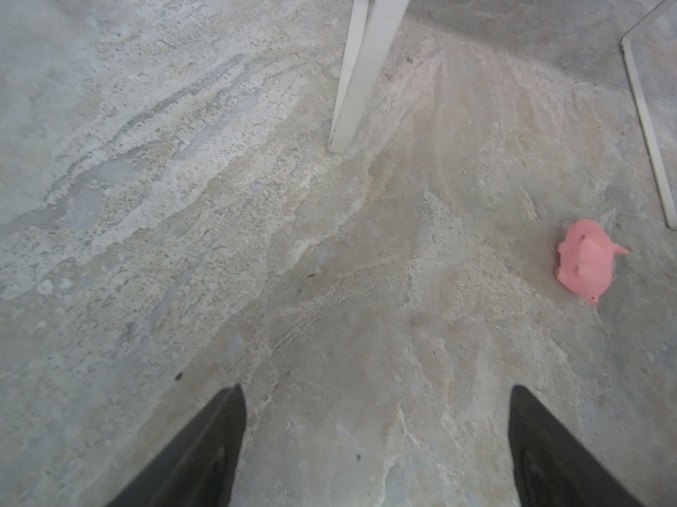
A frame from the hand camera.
[request] From the camera's view, which way, left or right, would the pink pig need to slide to meet the gripper?
[reply] left
[request] Suppose I mirror this picture across its vertical axis. Would the pink pig then appear on the left or right?
[reply] left
